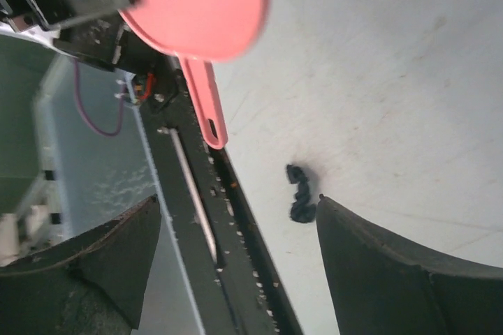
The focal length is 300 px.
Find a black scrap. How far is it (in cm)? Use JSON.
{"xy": [303, 209], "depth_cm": 32.3}
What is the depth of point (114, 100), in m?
0.609
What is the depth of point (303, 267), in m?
0.333
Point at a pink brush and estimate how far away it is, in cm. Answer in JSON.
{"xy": [200, 31], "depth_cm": 17.3}
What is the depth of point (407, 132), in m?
0.276
